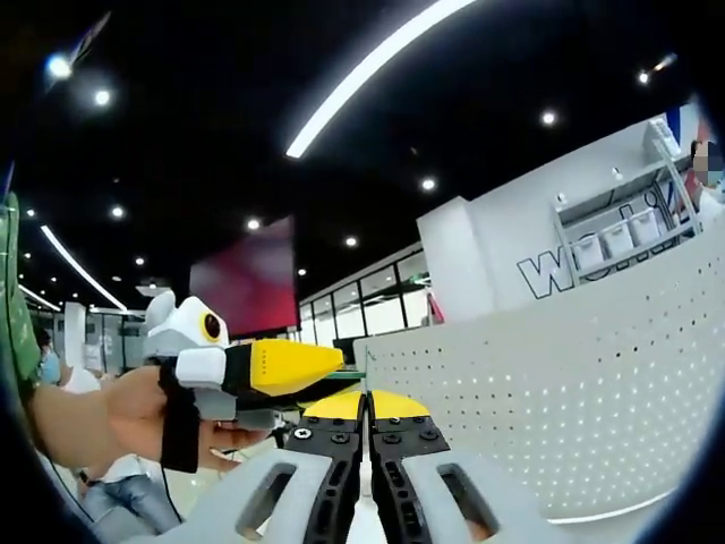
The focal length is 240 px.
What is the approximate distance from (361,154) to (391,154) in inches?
13.70

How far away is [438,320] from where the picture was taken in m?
2.657

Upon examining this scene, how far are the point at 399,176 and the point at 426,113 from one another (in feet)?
3.377

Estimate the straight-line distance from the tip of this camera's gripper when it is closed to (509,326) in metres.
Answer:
0.214

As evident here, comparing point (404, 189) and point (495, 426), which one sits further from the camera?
point (404, 189)

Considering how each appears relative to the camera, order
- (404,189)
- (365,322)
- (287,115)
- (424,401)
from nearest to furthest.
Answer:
(424,401) → (287,115) → (404,189) → (365,322)

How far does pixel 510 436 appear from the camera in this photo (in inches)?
9.13

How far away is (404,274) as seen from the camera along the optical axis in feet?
13.667

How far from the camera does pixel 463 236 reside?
8.318 feet

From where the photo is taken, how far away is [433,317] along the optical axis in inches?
105.93

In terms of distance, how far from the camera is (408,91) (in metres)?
1.685

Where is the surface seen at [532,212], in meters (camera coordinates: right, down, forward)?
(1.842, -0.756, 2.109)

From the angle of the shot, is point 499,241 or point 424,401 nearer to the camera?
point 424,401

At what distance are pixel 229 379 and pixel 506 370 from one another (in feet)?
0.992

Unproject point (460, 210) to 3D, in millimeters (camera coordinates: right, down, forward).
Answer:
(1101, -826, 2572)

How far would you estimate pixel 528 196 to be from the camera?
84.23 inches

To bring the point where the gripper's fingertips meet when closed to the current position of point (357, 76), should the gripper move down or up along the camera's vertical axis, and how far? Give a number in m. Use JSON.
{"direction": "up", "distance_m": 1.299}

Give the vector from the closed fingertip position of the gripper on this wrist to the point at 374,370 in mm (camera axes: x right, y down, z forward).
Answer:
(4, 120, 322)

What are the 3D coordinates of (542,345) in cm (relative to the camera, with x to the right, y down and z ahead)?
(21.0, 7.7, 22.3)

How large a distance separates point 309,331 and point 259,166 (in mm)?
5049

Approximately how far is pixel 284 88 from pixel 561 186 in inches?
114.50

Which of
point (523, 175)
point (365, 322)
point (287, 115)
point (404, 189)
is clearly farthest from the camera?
point (365, 322)

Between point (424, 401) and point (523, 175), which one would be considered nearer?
point (424, 401)

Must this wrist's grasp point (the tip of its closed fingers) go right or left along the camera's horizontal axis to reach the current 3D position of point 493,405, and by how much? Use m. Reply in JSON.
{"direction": "right", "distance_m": 0.162}

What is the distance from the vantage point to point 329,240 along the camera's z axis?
4265 mm

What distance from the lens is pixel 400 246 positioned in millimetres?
4248

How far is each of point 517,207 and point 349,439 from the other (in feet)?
9.604
